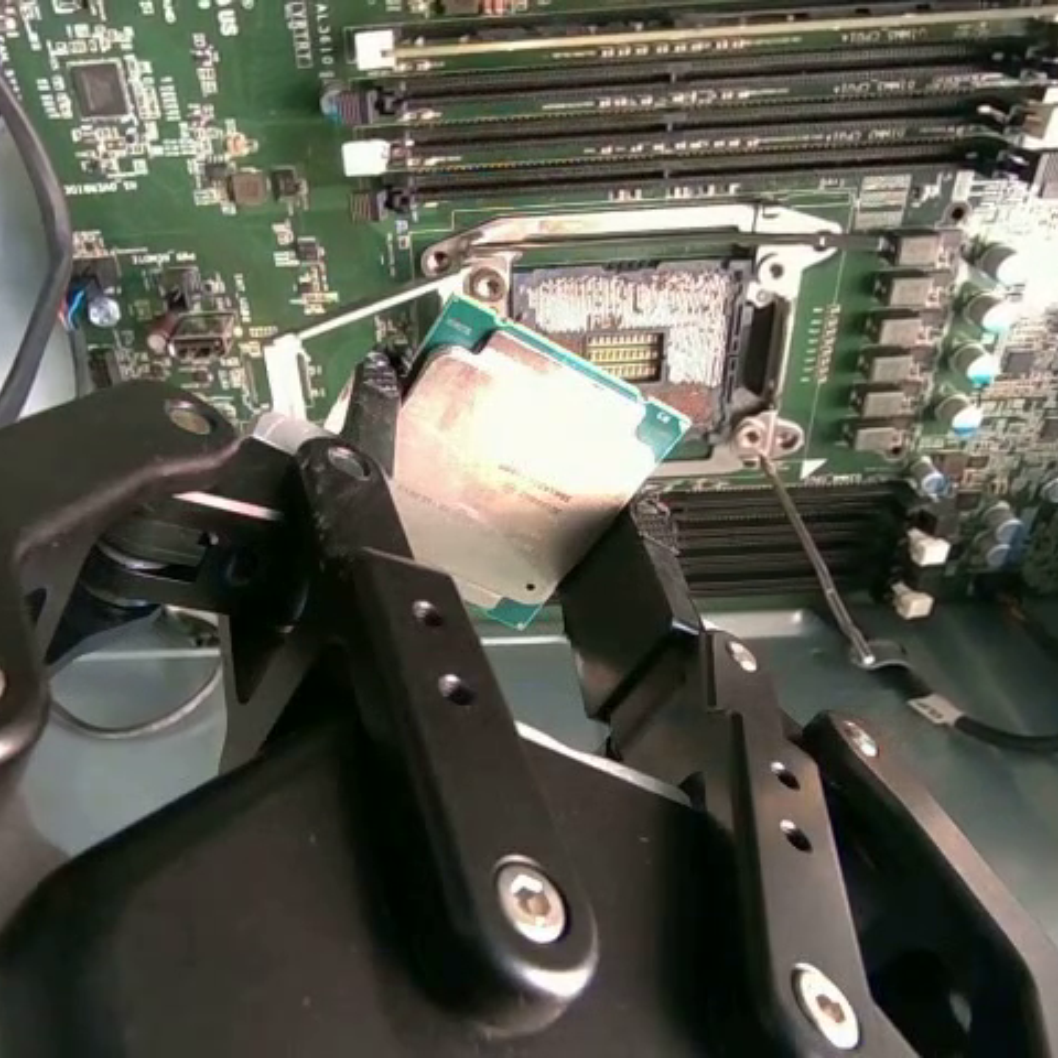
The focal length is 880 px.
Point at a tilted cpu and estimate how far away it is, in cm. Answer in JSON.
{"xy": [523, 474], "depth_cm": 14.5}
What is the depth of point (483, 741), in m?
0.075
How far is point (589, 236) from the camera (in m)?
0.212
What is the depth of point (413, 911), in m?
0.064
